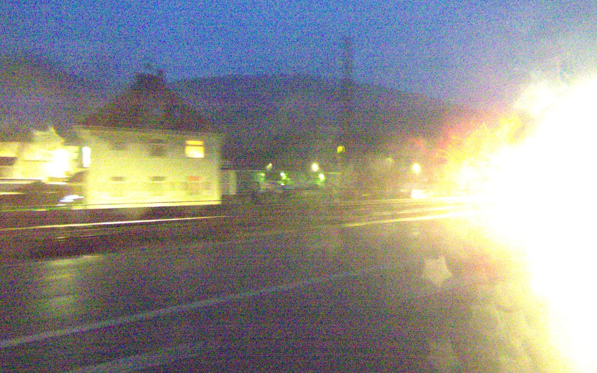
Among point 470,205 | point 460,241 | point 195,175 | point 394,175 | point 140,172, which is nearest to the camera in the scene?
point 460,241

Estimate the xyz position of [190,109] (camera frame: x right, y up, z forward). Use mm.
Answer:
(-11405, 7816, 36923)

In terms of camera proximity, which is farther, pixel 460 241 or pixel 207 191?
pixel 207 191

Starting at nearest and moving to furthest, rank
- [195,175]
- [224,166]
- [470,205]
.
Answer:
[470,205]
[195,175]
[224,166]

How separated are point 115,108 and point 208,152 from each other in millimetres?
9348

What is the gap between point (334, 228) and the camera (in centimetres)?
1074

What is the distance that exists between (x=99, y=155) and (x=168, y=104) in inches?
331

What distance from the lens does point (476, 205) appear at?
1937 cm

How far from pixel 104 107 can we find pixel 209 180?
460 inches

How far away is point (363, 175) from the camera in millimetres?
56070

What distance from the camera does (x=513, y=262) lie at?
635 cm

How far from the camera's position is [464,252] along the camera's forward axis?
7.30 m

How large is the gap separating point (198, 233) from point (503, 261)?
6.89 meters

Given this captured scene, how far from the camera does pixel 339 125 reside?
21.6 metres

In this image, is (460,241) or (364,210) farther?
(364,210)

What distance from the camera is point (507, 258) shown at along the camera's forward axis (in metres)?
6.54

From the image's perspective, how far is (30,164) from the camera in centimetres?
5362

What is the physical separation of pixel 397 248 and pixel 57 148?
2416 inches

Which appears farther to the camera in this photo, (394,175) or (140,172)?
(394,175)

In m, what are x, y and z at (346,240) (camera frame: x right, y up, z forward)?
(1.11, -1.19, 8.17)

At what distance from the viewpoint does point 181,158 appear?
116 ft

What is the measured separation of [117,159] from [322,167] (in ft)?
125

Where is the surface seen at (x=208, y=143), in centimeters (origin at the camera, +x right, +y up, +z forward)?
(-939, 430, 3645)
